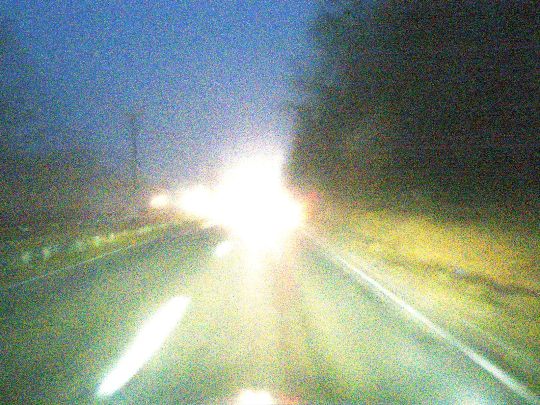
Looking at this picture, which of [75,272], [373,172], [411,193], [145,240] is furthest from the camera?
[373,172]

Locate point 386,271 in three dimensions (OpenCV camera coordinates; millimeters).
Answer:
(2488, 1400, 11584)

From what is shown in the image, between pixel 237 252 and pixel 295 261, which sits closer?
pixel 295 261

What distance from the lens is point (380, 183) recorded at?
34639 millimetres

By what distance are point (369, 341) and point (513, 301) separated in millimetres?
2166

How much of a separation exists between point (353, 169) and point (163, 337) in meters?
38.6

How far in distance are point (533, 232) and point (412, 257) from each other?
299cm

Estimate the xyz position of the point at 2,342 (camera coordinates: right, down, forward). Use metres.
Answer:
(-3.03, 1.51, 6.23)

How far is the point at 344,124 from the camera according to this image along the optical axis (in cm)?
3808

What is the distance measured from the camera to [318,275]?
1145 centimetres

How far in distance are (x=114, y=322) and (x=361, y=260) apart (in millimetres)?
8218

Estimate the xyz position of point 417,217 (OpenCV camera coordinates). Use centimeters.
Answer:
(530, 50, 1955)

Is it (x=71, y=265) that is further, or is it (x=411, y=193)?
(x=411, y=193)

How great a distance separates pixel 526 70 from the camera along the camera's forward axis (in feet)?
49.7

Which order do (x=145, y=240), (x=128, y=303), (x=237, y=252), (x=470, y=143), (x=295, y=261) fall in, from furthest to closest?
(x=145, y=240)
(x=470, y=143)
(x=237, y=252)
(x=295, y=261)
(x=128, y=303)

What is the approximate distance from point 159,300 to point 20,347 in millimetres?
2596

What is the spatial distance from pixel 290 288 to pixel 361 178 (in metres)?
32.2

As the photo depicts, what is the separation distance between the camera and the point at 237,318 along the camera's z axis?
712 cm

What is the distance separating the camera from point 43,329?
6.80 metres

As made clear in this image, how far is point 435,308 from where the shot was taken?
25.7 feet

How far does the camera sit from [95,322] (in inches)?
280

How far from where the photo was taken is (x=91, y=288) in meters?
10.1

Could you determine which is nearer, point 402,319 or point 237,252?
point 402,319
